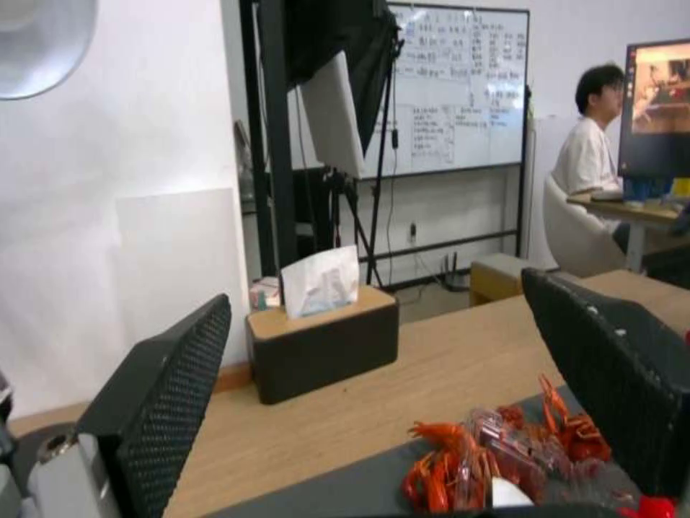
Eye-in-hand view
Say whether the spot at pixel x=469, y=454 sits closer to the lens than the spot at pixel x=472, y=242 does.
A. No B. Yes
B
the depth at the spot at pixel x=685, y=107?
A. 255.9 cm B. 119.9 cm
B
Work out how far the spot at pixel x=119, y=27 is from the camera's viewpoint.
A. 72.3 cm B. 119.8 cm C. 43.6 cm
C
